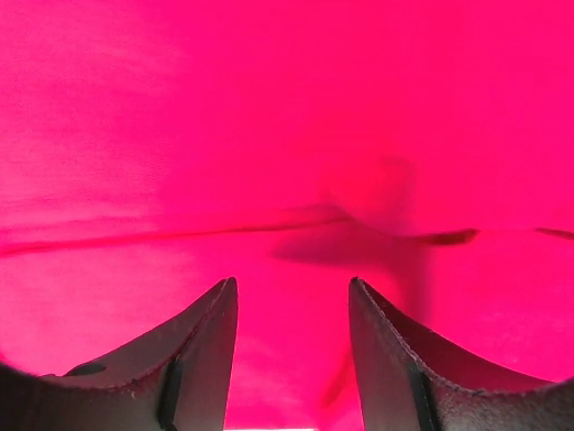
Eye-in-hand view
Give me the depth of point [492, 78]. In millimetres, please. -> That's 121 mm.
What depth would a depth sensor at the camera report for point [282, 191], in millimetres? -> Roughly 152 mm.
please estimate depth for point [116, 95]
In millimetres, please. -> Approximately 148 mm.
Estimate how far from the lens point [17, 10] is. In millimetres, please. -> Around 140 mm.
